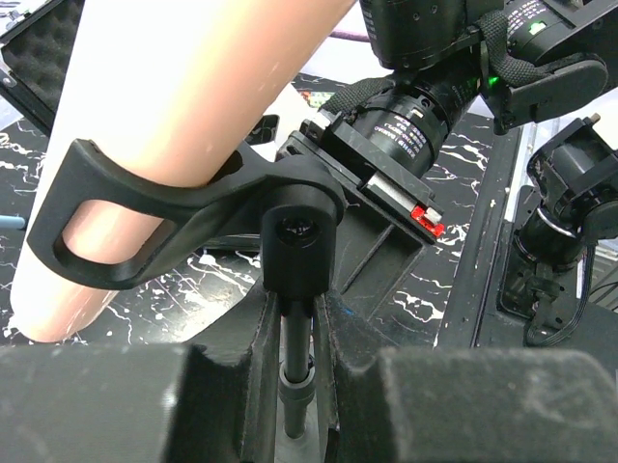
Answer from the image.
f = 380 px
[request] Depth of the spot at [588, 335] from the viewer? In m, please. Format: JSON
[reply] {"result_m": 0.362}
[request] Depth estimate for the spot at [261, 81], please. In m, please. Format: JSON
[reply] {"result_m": 0.064}
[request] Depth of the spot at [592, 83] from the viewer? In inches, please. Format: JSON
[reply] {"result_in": 8.5}
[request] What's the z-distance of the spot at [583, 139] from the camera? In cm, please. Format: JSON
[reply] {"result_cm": 32.3}
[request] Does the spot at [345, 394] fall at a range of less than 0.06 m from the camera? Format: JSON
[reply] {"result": true}
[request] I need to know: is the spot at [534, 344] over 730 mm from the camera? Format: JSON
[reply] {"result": false}
